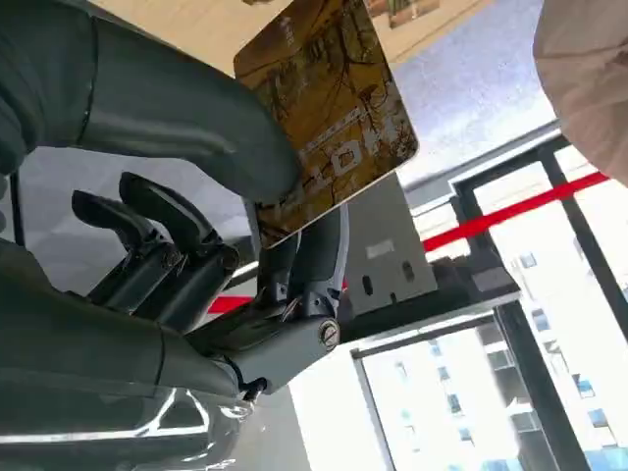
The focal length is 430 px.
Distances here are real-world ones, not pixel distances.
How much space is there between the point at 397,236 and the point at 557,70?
45.9 cm

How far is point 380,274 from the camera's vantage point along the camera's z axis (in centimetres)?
101.1

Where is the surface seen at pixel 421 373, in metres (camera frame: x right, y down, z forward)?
(0.853, 1.100, 3.408)

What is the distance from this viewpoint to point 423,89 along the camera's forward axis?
79.35 inches

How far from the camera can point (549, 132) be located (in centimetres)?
302.6

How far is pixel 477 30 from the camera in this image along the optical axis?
67.41 inches

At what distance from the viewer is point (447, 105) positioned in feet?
7.314

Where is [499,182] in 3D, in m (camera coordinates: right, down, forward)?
(1.433, -0.413, 3.341)

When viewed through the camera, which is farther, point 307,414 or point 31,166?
point 307,414

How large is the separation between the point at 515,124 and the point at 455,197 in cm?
82.4

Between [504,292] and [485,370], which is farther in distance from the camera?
[485,370]

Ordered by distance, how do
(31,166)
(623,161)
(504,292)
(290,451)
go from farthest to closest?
(290,451)
(31,166)
(504,292)
(623,161)

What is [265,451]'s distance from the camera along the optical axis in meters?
3.111

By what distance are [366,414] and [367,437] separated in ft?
0.589

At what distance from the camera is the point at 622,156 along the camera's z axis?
2.252 ft

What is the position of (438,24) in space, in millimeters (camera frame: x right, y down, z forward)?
(137, -234, 474)

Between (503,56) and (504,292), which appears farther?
(503,56)

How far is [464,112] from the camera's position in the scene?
2368 mm

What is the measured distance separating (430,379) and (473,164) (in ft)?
5.543

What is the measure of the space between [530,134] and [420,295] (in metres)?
2.559

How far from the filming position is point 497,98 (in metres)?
2.313

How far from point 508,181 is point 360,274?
8.913 feet

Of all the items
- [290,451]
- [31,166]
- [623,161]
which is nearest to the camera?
[623,161]
